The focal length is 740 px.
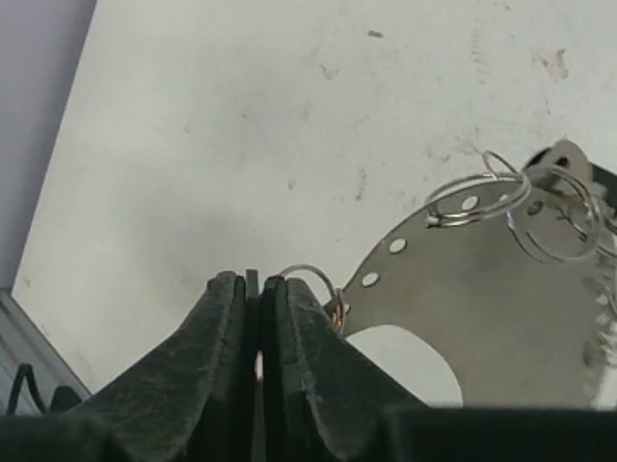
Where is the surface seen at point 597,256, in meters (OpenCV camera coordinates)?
(0.068, 0.006, 0.176)

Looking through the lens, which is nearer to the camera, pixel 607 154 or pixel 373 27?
pixel 607 154

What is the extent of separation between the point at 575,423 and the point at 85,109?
729 mm

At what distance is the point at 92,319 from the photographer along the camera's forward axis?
25.43 inches

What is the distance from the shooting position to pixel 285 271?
475mm

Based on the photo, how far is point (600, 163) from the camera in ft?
1.11

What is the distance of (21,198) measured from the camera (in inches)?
30.13

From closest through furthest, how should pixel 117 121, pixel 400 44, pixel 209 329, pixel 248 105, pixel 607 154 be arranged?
1. pixel 209 329
2. pixel 607 154
3. pixel 400 44
4. pixel 248 105
5. pixel 117 121

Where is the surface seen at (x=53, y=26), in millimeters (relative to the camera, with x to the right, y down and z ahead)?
(-259, -208, 724)

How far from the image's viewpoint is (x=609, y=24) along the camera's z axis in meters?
0.34

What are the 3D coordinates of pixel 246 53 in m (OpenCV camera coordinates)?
(-0.046, -0.132, 0.538)

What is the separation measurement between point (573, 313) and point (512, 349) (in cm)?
1.7

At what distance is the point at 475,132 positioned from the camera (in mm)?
390

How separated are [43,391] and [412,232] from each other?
1.980 feet

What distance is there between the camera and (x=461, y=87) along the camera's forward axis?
39.9 centimetres

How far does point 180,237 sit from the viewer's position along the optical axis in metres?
0.57

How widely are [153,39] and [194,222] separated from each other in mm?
188

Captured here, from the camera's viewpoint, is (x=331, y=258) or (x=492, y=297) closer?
(x=492, y=297)

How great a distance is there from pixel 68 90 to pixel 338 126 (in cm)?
41.1

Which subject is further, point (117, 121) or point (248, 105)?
point (117, 121)

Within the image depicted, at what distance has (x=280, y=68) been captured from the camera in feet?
1.67

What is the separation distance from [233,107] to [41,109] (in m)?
0.30

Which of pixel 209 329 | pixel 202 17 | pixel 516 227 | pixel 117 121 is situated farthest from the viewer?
pixel 117 121
